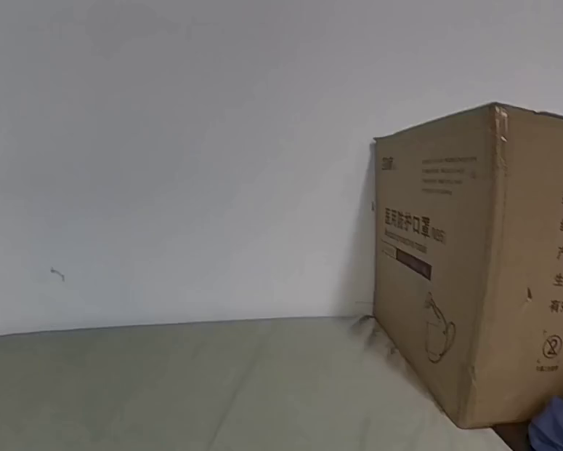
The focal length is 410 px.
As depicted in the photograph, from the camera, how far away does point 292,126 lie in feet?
3.680

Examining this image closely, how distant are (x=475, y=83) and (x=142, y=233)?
1.056 m

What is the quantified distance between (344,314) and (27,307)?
978mm

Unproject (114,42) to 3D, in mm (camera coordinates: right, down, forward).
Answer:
(-447, -542, 1063)

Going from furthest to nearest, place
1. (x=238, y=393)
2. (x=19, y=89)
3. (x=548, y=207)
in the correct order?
1. (x=19, y=89)
2. (x=238, y=393)
3. (x=548, y=207)

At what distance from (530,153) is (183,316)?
96.3 cm

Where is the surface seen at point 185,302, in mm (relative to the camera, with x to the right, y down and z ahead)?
(-274, 215, 1145)

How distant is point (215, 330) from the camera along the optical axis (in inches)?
40.87

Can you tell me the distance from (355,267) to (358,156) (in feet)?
1.028

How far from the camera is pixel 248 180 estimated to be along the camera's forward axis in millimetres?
1128

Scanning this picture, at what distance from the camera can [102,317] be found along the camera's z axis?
3.711 feet

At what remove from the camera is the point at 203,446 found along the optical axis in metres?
0.530

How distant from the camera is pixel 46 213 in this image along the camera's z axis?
1.093 metres

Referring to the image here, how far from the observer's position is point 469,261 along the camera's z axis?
60.7 centimetres

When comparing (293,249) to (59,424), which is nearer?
(59,424)

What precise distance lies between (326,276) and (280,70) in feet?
1.924

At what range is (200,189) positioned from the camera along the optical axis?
112.1 cm

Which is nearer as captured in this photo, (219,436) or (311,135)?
(219,436)

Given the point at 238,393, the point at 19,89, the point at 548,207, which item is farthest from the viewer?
the point at 19,89

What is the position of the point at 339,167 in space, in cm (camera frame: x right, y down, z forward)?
(15.8, -16.2, 114.1)

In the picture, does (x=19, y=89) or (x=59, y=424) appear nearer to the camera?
(x=59, y=424)

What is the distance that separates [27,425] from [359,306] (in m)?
0.923

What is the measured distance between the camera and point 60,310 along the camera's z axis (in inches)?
44.09
